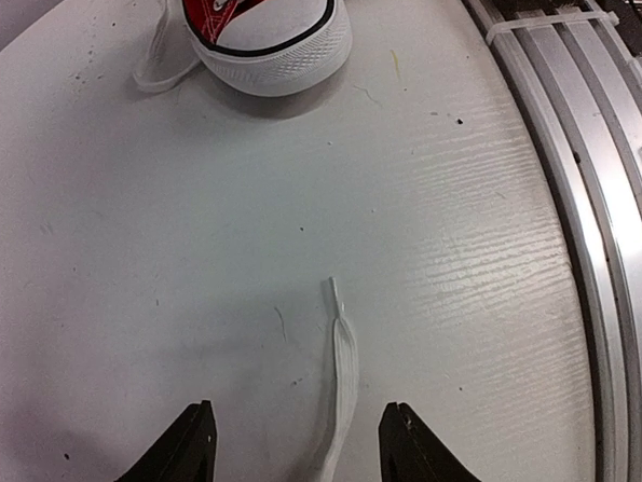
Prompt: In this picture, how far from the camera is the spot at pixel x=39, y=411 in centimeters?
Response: 20.0 cm

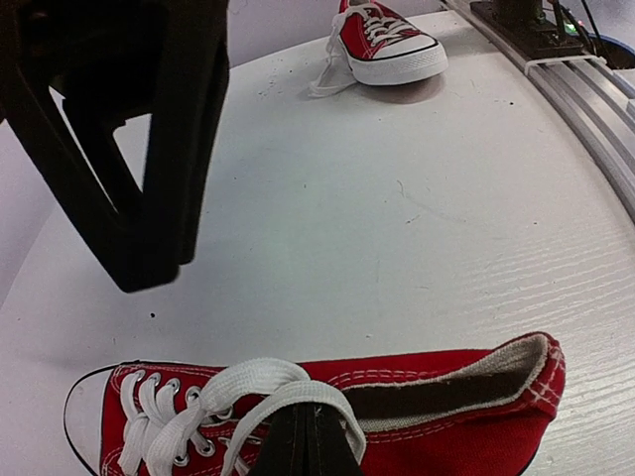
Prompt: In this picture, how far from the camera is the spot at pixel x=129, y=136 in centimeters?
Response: 52.7 cm

